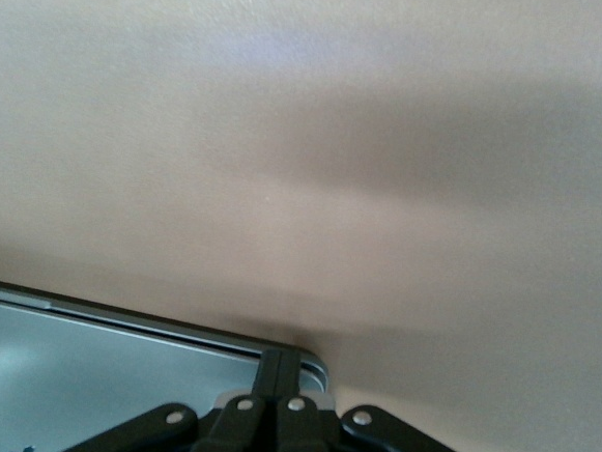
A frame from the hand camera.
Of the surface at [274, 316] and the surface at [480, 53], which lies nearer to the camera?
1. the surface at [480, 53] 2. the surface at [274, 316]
1. the surface at [480, 53]
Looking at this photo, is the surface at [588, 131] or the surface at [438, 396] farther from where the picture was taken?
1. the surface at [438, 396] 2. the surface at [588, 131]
1. the surface at [438, 396]
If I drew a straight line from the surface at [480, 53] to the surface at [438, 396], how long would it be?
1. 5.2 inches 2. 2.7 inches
1. 5.2 inches
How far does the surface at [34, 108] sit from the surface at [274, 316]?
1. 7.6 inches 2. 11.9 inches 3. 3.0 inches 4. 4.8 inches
4. 4.8 inches
